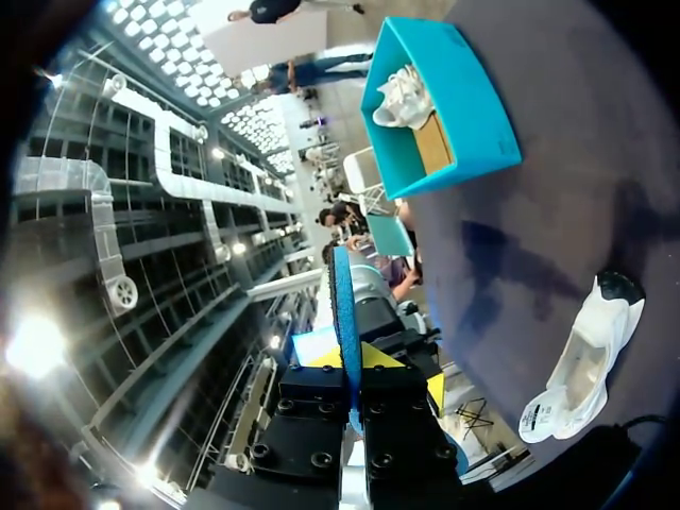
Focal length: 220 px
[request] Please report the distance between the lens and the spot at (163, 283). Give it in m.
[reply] 3.34
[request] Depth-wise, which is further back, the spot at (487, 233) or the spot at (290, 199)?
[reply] spot at (290, 199)
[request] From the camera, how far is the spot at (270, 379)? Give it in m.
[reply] 5.41
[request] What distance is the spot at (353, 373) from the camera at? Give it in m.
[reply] 0.09
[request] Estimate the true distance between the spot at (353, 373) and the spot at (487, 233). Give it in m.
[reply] 0.44
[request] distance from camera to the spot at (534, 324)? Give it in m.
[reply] 0.31
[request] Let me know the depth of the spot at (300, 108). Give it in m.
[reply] 5.99
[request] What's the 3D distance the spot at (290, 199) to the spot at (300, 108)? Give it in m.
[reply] 3.20
